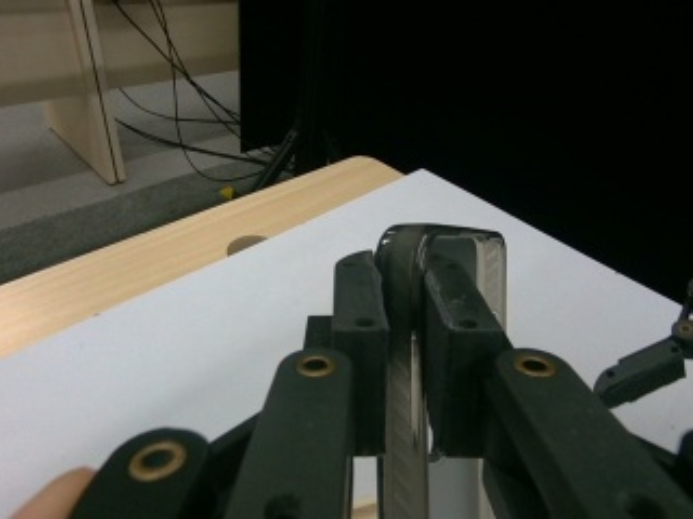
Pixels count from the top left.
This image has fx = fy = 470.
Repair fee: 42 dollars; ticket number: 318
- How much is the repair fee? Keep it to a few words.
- 42 dollars
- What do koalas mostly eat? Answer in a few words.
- Eucalyptus leaves
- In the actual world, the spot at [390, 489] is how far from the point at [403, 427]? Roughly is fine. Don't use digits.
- Thirteen millimetres.
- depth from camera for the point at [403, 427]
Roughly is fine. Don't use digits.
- Ninety-six millimetres.
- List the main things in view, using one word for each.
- Gripper, table, cables, carpet
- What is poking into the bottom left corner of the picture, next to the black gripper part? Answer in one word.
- Finger
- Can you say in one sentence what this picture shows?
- A black robot gripper holds a dark-edged, partly see-through object over a white surface on a wooden table.
